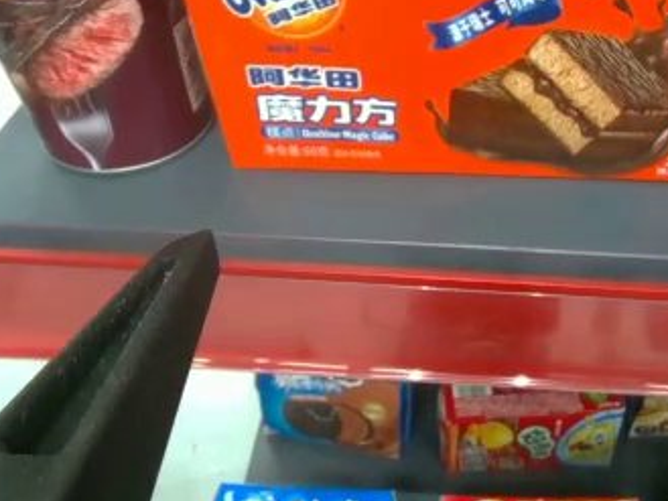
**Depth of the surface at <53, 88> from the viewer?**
~24.0 centimeters

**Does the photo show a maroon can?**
Yes

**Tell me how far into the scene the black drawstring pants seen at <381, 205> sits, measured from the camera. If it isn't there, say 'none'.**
none

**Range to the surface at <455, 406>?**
~51.3 centimeters

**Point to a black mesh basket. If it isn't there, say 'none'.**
none

